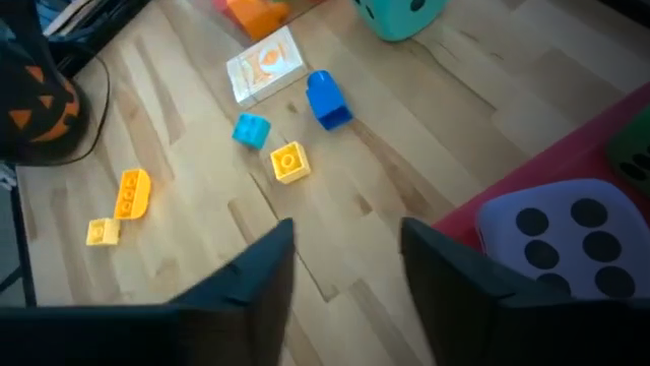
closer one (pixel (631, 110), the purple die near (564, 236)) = the purple die near (564, 236)
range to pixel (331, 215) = 0.33 m
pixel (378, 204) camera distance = 0.32 m
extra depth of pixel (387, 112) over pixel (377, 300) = 0.05 m
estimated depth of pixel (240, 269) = 0.07 m
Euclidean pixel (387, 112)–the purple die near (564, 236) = 0.20 m
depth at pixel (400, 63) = 0.35 m
